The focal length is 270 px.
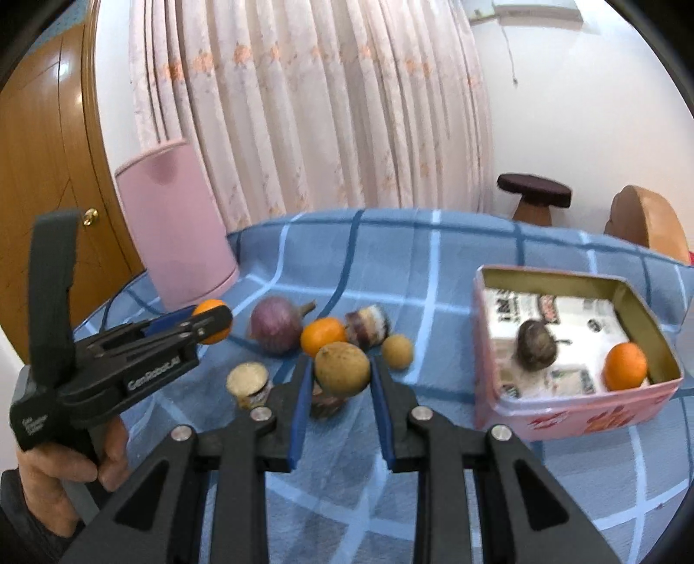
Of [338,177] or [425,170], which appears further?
[425,170]

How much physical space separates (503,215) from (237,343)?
2.64 meters

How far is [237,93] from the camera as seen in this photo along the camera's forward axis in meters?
0.74

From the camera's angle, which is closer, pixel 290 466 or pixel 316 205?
pixel 290 466

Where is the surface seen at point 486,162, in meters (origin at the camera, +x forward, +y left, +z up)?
(1.841, -1.284, 1.178)

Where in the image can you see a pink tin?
(577, 417)

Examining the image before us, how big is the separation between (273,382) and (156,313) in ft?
0.88

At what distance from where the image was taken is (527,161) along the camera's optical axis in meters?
1.68

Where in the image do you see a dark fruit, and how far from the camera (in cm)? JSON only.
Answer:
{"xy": [536, 345], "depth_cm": 16.0}

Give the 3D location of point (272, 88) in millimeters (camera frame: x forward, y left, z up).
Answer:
(813, 269, 849)

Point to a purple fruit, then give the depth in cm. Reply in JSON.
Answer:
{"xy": [276, 331], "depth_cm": 21.9}

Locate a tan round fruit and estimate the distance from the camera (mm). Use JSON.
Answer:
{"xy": [343, 369], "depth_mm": 109}

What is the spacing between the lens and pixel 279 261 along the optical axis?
374mm

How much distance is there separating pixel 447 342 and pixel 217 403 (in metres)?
0.21

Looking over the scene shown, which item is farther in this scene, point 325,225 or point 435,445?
point 325,225

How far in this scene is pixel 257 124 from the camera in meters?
0.82

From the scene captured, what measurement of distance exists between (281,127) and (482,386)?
112.6cm

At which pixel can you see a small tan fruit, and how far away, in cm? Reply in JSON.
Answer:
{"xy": [397, 352], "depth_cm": 20.0}

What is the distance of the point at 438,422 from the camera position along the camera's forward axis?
0.07 meters

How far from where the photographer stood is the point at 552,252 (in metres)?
0.23

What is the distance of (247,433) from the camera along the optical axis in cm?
6.6

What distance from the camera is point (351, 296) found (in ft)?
0.98
